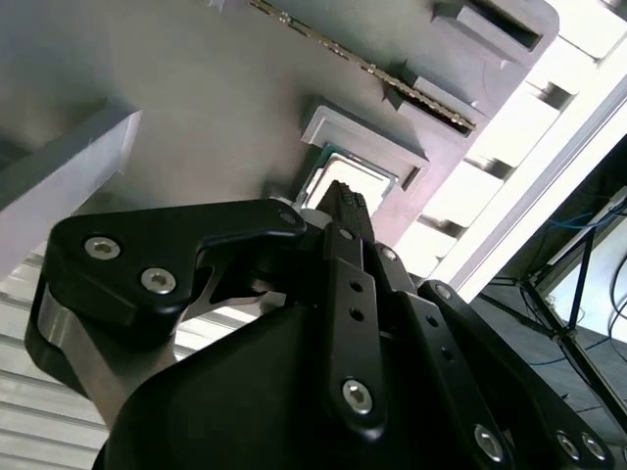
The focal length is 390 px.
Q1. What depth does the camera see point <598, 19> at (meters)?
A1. 0.161 m

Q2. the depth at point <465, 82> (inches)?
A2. 6.5 in

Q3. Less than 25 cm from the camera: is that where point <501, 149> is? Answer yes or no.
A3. Yes

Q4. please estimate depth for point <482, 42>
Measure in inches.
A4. 5.7 in

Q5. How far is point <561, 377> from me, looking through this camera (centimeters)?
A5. 167.7 cm

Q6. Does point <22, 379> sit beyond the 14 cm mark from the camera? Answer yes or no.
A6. Yes

